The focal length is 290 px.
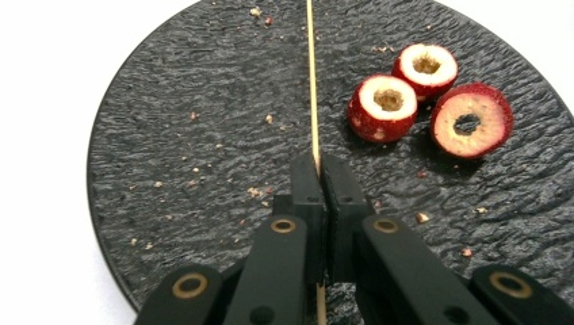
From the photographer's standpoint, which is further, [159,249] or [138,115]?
[138,115]

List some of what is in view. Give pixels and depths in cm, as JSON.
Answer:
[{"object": "dark round plate", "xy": [168, 136], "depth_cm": 12.4}, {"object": "thin wooden skewer", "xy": [312, 81], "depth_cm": 12.5}]

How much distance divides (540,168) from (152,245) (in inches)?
6.31

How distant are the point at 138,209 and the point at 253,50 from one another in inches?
3.87

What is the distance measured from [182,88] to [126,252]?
7.7cm

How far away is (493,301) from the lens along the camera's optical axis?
0.05m

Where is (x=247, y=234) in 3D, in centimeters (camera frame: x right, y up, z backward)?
(-1.5, -2.7, -11.1)

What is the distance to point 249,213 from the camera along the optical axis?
116 millimetres

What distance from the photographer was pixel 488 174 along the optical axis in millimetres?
130

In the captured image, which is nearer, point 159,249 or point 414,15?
point 159,249

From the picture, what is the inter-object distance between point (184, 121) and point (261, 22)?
0.08 metres

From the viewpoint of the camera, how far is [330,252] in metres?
0.08

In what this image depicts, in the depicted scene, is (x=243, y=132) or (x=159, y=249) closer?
(x=159, y=249)

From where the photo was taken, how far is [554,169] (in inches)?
4.90

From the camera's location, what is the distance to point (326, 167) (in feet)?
0.32

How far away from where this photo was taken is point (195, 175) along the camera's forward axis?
11.9 centimetres

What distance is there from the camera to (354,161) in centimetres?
13.2

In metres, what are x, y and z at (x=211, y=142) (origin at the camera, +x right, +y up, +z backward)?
(-0.033, 0.009, -0.129)
